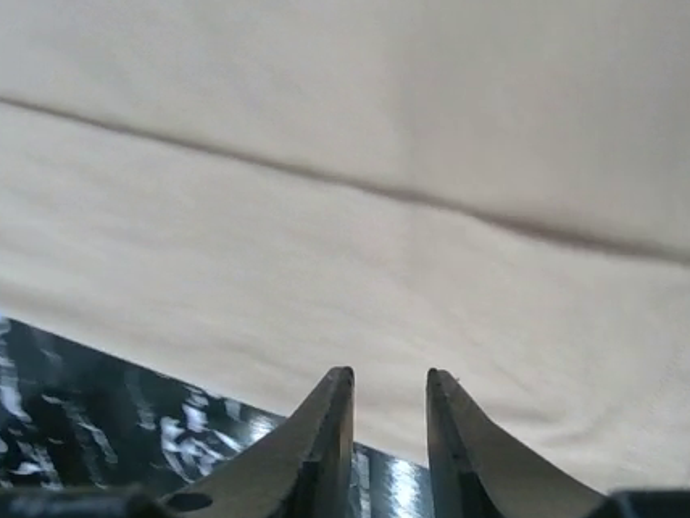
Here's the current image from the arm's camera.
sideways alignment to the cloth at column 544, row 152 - 1.9 in to the right
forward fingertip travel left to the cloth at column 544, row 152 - 3.3 in
